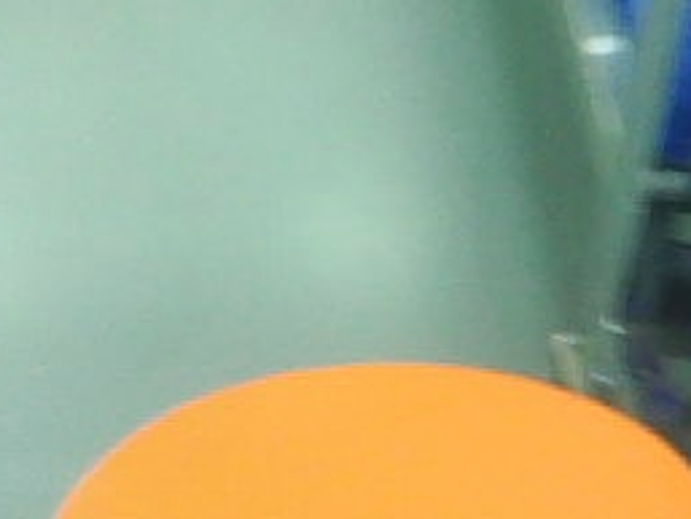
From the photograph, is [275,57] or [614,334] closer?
[614,334]

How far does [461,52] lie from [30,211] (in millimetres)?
600

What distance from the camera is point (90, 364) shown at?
4.659ft

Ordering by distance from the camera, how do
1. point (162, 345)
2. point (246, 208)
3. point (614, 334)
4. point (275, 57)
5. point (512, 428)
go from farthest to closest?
point (275, 57)
point (246, 208)
point (162, 345)
point (614, 334)
point (512, 428)

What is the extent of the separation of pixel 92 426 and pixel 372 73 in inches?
24.91

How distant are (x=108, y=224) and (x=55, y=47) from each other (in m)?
0.34

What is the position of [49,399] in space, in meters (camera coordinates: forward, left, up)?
(1.391, 0.305, -0.145)

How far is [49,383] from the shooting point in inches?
55.28

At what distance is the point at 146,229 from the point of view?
155.2cm

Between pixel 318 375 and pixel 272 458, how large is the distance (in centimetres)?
1.0

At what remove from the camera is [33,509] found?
1.30 metres

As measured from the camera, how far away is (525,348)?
1.42 meters

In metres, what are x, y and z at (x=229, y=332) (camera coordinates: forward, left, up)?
(1.449, 0.125, -0.079)

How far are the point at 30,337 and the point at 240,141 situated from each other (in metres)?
0.38

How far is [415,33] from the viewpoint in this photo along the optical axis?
71.03 inches

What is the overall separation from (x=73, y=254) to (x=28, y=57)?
0.37 m

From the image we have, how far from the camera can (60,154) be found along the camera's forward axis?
5.381 ft

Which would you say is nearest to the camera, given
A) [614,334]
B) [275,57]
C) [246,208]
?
[614,334]

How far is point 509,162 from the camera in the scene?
1629 mm

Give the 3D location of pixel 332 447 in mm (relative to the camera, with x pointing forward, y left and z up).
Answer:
(94, 1, -13)

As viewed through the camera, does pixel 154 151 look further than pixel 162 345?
Yes

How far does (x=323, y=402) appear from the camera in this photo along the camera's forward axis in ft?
0.32
